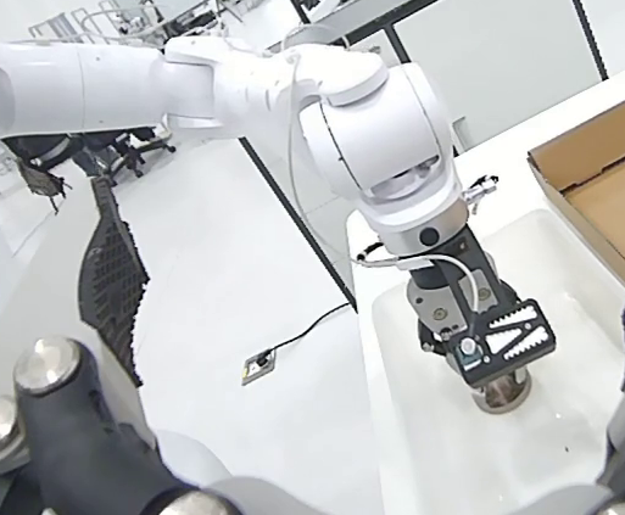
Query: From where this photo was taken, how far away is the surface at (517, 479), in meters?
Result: It's about 0.471 m away.
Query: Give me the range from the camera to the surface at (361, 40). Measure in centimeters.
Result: The depth is 108.2 cm.
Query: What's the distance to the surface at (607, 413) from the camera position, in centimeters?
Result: 45.9 cm from the camera.
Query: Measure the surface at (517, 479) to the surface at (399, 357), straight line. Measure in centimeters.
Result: That's roughly 21.1 cm.
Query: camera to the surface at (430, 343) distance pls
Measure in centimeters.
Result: 51.4 cm or so.
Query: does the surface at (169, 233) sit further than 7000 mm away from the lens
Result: No.
